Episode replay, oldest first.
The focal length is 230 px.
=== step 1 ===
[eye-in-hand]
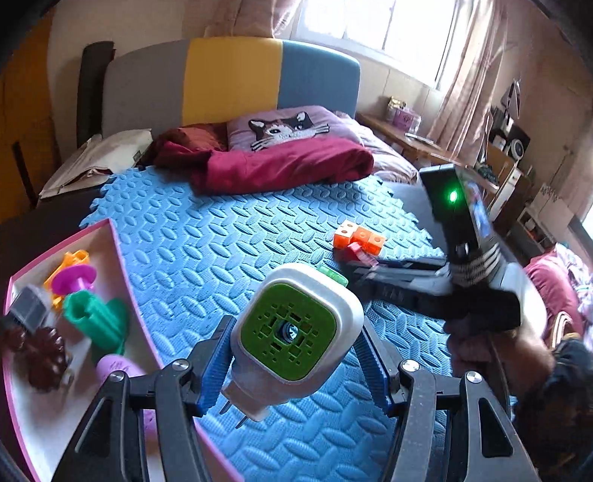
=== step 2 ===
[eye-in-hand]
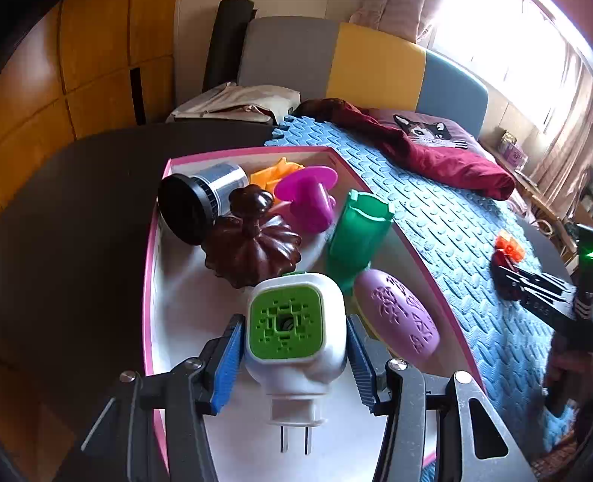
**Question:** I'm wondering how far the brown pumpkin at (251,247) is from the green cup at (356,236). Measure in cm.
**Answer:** 6.9

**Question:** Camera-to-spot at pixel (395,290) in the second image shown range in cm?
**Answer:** 13.7

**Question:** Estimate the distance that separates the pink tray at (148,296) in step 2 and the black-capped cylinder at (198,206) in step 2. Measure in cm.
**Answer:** 6.6

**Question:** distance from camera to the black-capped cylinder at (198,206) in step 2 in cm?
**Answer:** 14.2

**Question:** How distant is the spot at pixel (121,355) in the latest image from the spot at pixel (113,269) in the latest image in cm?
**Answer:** 8.3

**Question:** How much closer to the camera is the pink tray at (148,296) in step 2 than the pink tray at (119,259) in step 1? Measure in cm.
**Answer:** 6.0

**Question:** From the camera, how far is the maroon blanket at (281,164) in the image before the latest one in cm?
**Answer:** 36.0

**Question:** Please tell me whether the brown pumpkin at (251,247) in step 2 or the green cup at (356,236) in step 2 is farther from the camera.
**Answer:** green cup

